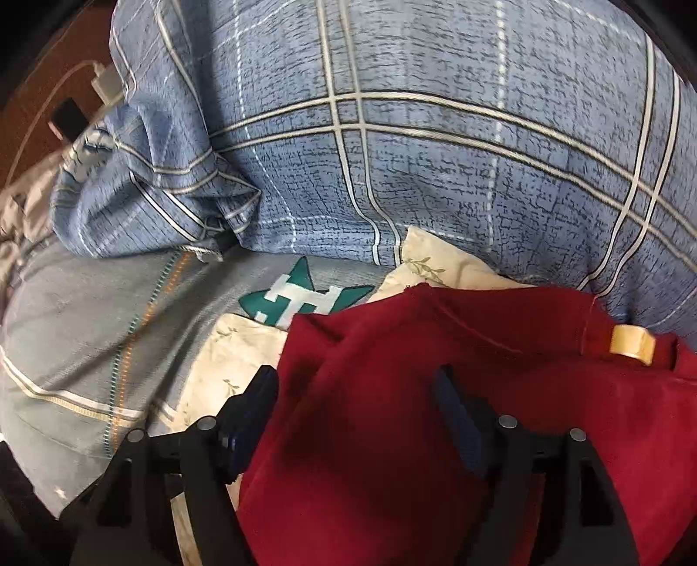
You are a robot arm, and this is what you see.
Input: Quick sanity check: the spot at (414, 366) more than 0.3 m out from the camera? Reply YES or NO.
Output: NO
Input: Report the depth value at the spot at (258, 284).
Output: 0.191 m
Input: Which sits in front relative to the camera, the spot at (205, 164) or the spot at (345, 465)?
Output: the spot at (345, 465)
Input: Can you see whether the spot at (316, 118) or the spot at (214, 350) is farther from the camera?
Output: the spot at (214, 350)
Input: I'm wondering how far the spot at (414, 366) is from the spot at (430, 357).
Output: 0.009 m
Input: Estimate how far from the lens the spot at (430, 357) is.
Output: 0.119 m
Input: distance from the spot at (258, 284) to the spot at (345, 465)?
Output: 0.142 m
Input: How much is the distance from the spot at (214, 350) to the spot at (316, 118)?
Output: 0.157 m
